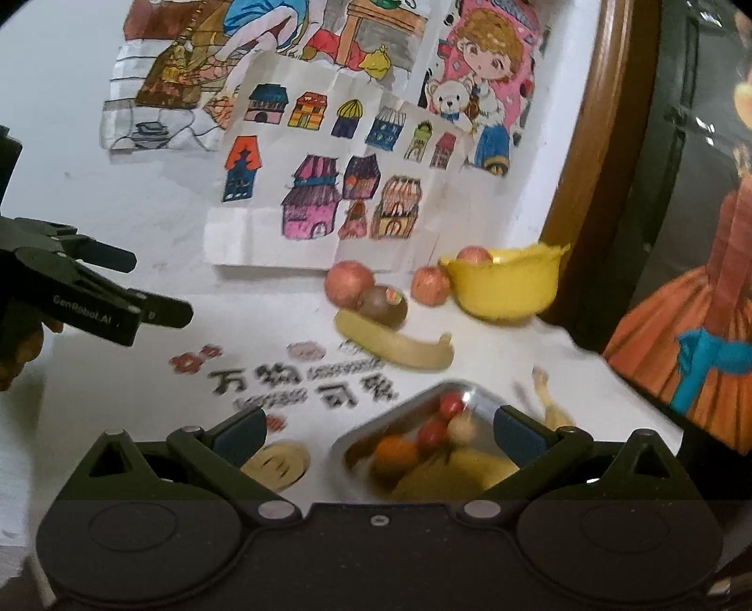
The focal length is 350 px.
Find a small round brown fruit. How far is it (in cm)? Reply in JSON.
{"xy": [382, 304], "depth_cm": 41.9}
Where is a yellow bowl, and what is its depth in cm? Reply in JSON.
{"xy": [510, 287], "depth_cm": 48.0}
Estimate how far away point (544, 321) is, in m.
0.68
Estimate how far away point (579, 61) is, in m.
0.48
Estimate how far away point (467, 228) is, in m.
0.61
